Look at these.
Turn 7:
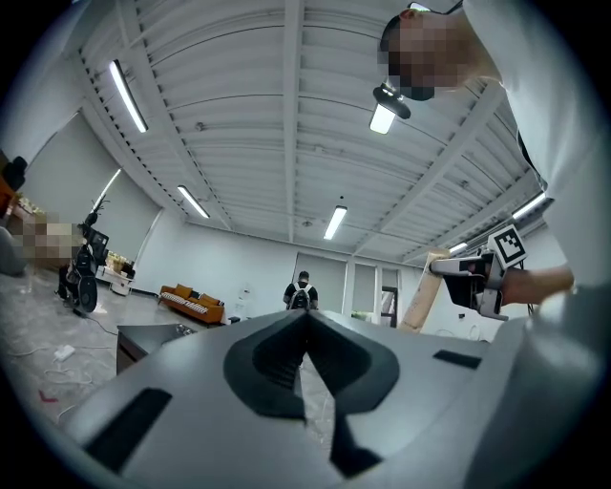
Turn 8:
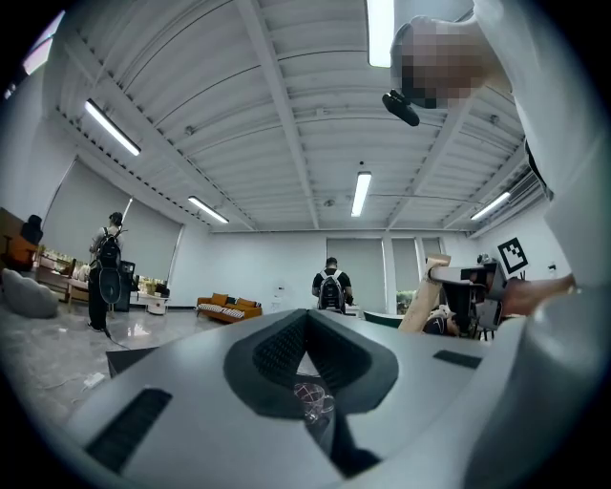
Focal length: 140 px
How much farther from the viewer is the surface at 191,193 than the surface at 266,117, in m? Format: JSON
{"estimate_m": 1.37}
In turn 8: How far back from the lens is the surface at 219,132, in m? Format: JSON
{"estimate_m": 1.46}
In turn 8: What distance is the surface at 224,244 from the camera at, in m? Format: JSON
{"estimate_m": 4.27}
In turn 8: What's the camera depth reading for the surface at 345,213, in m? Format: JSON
{"estimate_m": 3.33}
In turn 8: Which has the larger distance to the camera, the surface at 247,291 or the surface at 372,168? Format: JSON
{"estimate": "surface at 247,291"}
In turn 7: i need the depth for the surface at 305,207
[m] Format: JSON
{"estimate_m": 2.86}
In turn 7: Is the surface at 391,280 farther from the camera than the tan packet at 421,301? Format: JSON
{"estimate": true}
